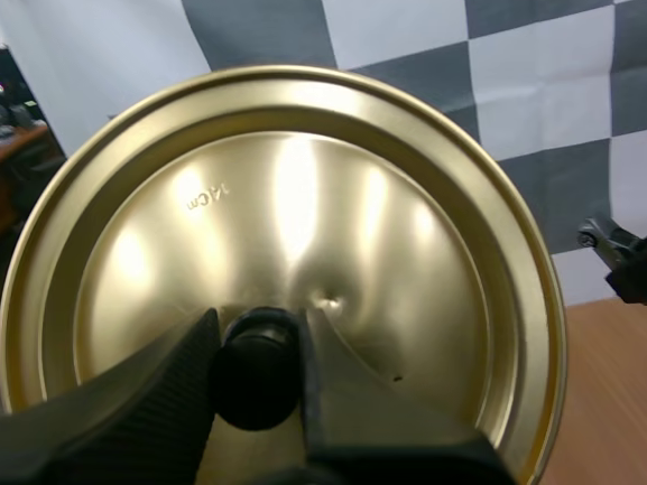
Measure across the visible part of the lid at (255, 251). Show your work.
True size ≈ 17.7 cm
Edges: (29, 220), (559, 294)
Size in pixels = sqrt((559 - 29)^2 + (294 - 220)^2) = 535 px
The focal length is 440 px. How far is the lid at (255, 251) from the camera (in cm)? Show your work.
Depth = focal length * true size / size in pixels = 440 * 17.7 / 535 = 14.6 cm
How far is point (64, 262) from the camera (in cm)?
14.7
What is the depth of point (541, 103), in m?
0.469
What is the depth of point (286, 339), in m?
0.117
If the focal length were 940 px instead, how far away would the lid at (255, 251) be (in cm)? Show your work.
Depth = focal length * true size / size in pixels = 940 * 17.7 / 535 = 31.1 cm
